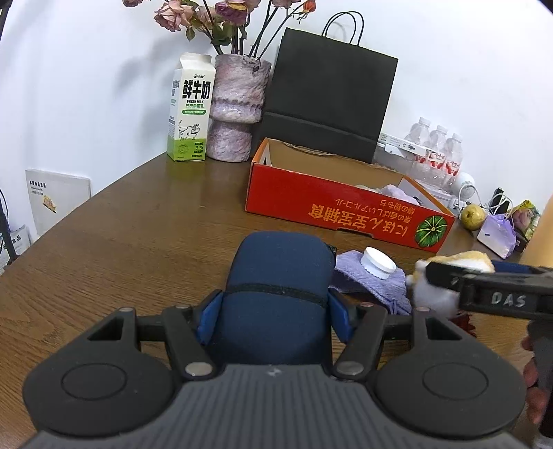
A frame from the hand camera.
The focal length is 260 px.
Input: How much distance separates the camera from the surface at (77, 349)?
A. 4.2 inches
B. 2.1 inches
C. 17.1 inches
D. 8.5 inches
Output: B
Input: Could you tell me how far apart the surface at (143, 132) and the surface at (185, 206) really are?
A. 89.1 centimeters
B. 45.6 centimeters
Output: B
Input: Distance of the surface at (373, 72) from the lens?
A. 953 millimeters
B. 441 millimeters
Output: B
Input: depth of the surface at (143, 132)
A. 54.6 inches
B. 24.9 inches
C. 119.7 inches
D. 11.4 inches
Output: B
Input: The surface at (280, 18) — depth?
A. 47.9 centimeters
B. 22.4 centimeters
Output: A
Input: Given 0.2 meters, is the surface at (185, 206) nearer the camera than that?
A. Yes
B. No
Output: B
